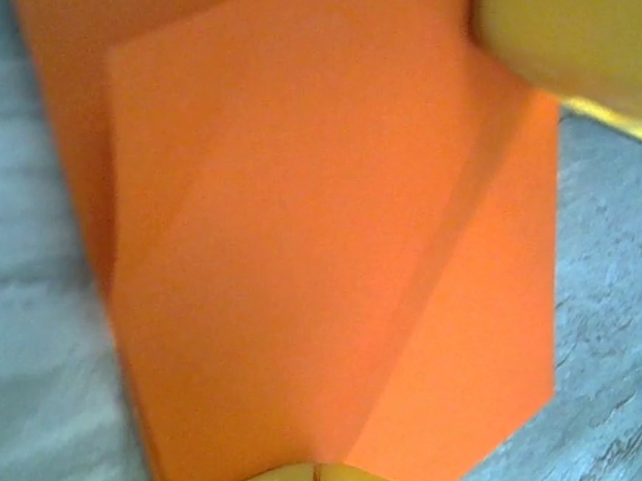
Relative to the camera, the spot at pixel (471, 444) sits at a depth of 12.0 cm.
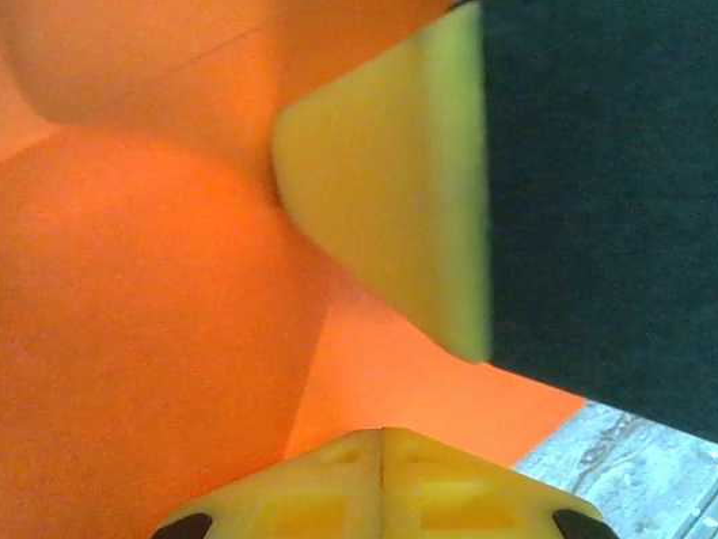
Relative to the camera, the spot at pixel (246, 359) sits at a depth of 8.5 cm.
